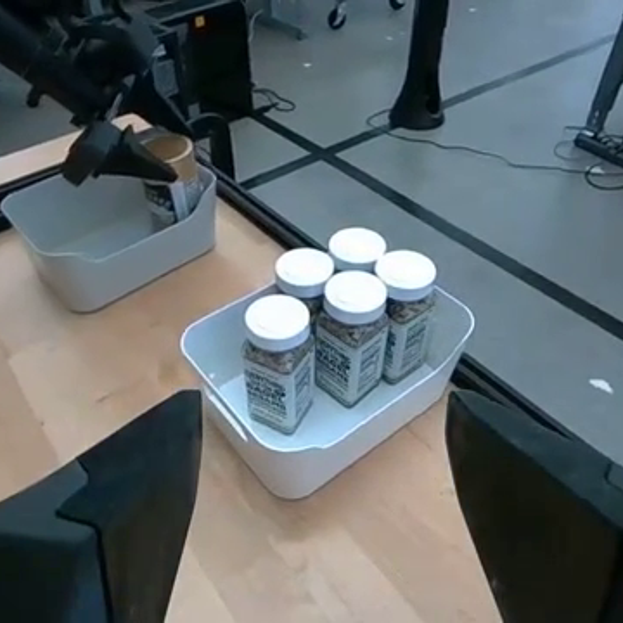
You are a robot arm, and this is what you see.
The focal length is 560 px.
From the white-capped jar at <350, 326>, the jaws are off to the left as seen in the photo.
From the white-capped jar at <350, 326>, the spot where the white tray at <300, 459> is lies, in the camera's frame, 3.8 cm left, 8.5 cm down and 4.2 cm back.
